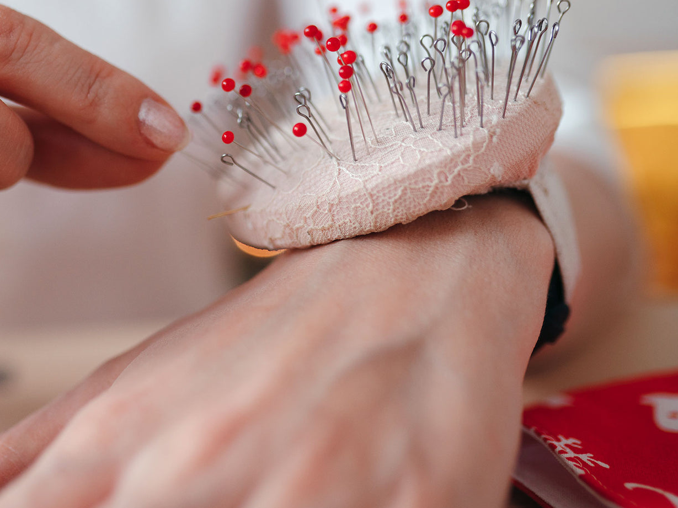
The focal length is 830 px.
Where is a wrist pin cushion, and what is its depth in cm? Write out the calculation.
Pixel: (389, 121)
Endpoints: (197, 161), (555, 87)
Apparent span = √((555 - 197)² + (161 - 87)²) = 366 px
True span ≈ 7.7 cm
Depth = focal length × true span / apparent span = 830 × 7.7 / 366 = 17.5 cm
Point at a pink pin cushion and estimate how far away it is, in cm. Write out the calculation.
Pixel: (395, 169)
Endpoints: (229, 219), (559, 119)
Apparent span = √((559 - 229)² + (219 - 119)²) = 345 px
True span ≈ 6.7 cm
Depth = focal length × true span / apparent span = 830 × 6.7 / 345 = 16.1 cm
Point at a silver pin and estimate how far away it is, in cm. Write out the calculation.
Pixel: (512, 63)
Endpoints: (502, 117), (518, 35)
Apparent span = √((518 - 502)² + (117 - 35)²) = 84 px
True span ≈ 1.6 cm
Depth = focal length × true span / apparent span = 830 × 1.6 / 84 = 15.8 cm
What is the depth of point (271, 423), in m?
0.128
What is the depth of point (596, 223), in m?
0.247
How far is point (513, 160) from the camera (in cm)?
15.9
